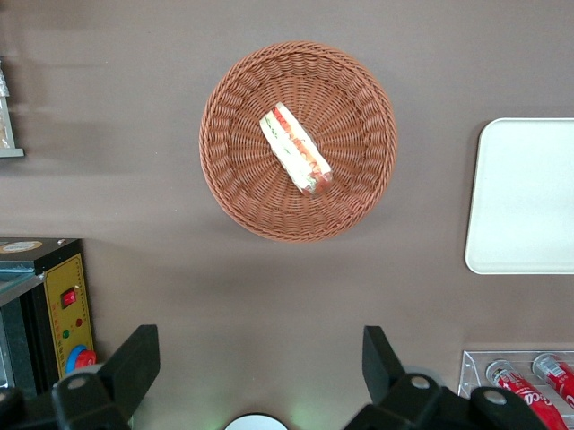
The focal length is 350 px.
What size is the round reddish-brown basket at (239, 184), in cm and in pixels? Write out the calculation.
True size ≈ 28.9 cm
Edge pixels: (298, 41), (298, 241)
Apparent size = 241 − 41 = 200 px
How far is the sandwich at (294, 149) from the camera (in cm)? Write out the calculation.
True size ≈ 5.3 cm
Edge pixels: (279, 160), (311, 138)
Apparent size = √((311 − 279)² + (160 − 138)²) = 39 px
Distance = focal length × true size / apparent size = 350 × 5.3 / 39 = 47.6 cm
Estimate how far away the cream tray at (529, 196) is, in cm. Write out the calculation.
True size ≈ 26.8 cm
Edge pixels: (519, 118), (519, 273)
Apparent size = 273 − 118 = 155 px
Distance = focal length × true size / apparent size = 350 × 26.8 / 155 = 60.5 cm
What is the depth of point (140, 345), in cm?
13.0
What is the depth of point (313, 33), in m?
0.53
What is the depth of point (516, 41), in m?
0.53
